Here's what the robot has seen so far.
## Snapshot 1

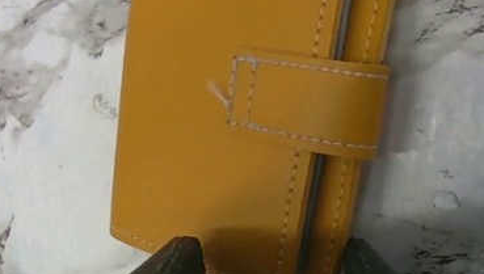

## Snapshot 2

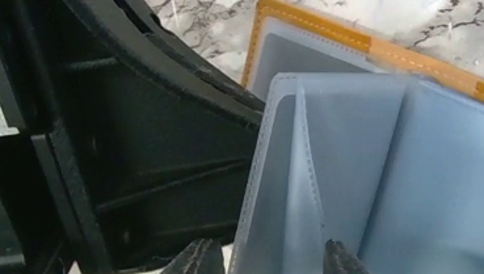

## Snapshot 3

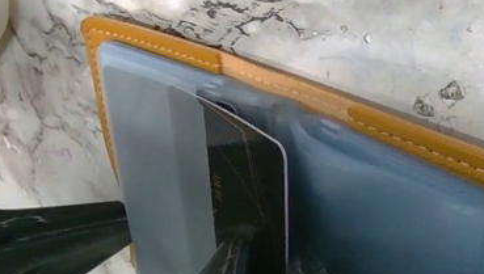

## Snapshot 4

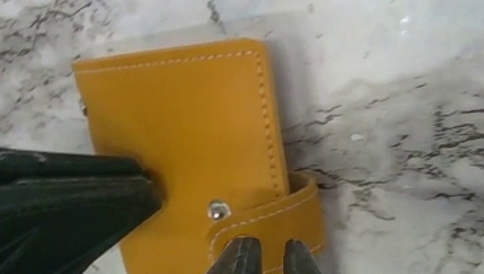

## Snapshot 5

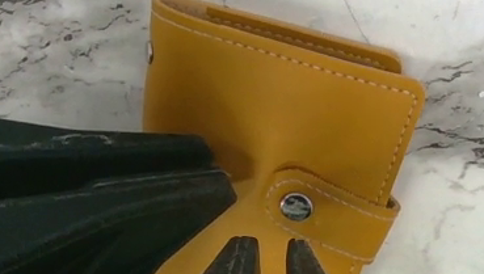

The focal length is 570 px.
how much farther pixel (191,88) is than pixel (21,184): 3.0 cm.
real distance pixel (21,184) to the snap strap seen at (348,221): 8.8 cm.
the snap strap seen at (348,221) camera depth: 16.5 cm.
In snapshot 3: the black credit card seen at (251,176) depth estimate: 14.0 cm.
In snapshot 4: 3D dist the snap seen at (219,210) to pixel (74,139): 8.0 cm.
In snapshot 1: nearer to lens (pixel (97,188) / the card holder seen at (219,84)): The card holder seen at (219,84).
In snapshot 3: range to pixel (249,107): 14.0 cm.
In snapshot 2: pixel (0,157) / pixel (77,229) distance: 2.8 cm.
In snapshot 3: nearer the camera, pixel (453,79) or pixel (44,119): Pixel (453,79).
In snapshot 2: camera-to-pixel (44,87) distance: 14.7 cm.
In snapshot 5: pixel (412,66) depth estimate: 15.9 cm.
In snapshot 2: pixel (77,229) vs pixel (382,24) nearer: Pixel (77,229).
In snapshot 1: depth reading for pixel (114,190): 18.0 cm.
